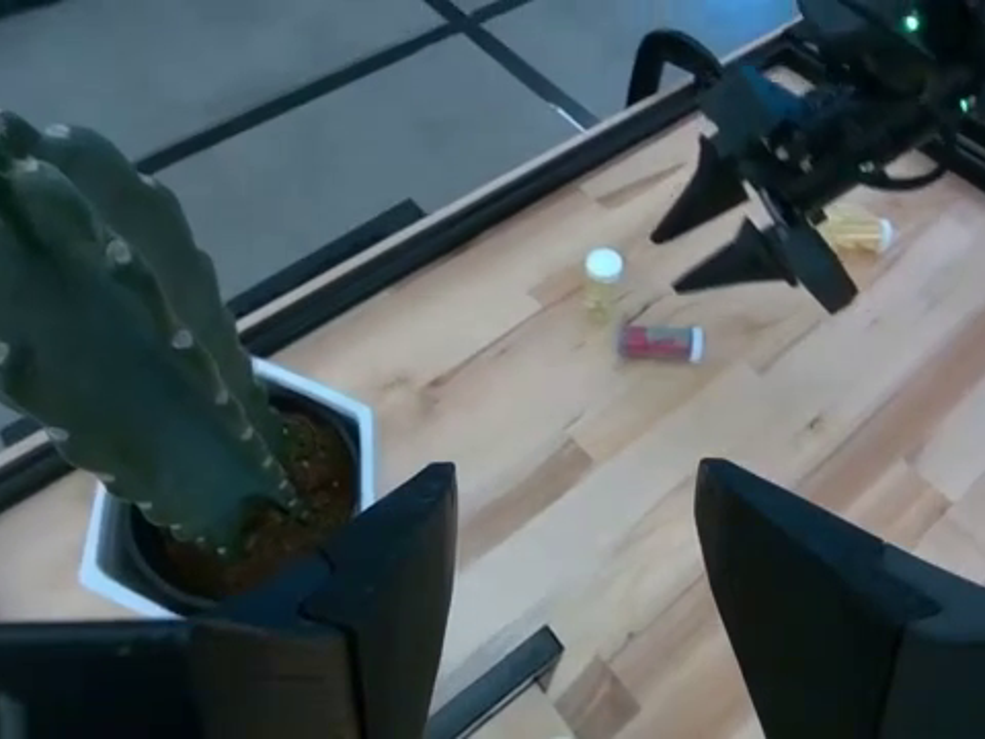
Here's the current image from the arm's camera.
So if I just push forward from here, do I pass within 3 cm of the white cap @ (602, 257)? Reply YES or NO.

NO.

